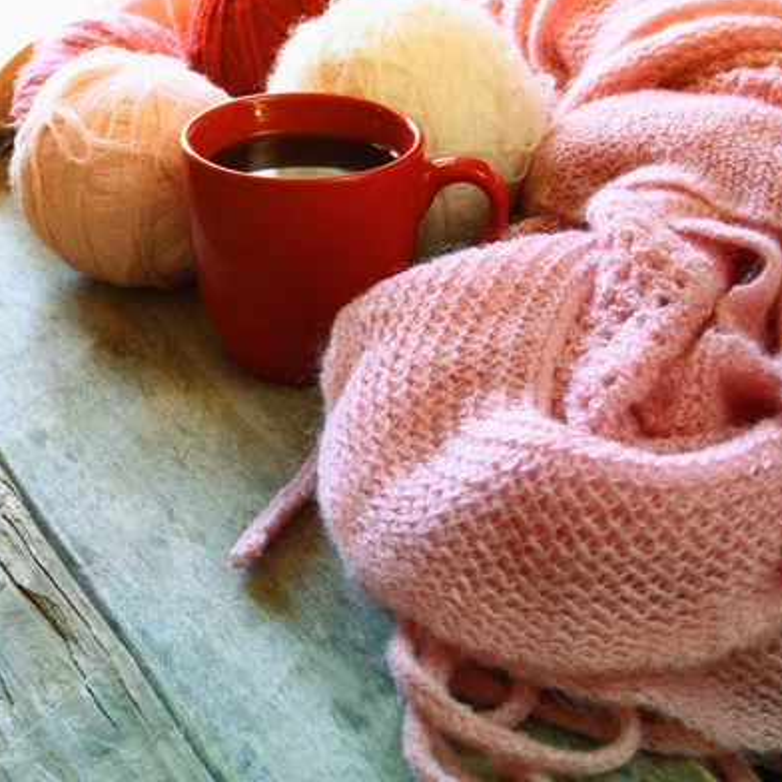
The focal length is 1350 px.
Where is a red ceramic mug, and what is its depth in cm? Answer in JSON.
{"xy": [306, 224], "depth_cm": 44.7}
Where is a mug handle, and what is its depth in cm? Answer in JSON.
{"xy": [477, 178], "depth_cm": 47.5}
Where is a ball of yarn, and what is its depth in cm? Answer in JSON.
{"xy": [112, 164], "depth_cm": 50.7}
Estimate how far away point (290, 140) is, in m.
0.492
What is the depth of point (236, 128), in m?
0.486
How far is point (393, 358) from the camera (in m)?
0.419
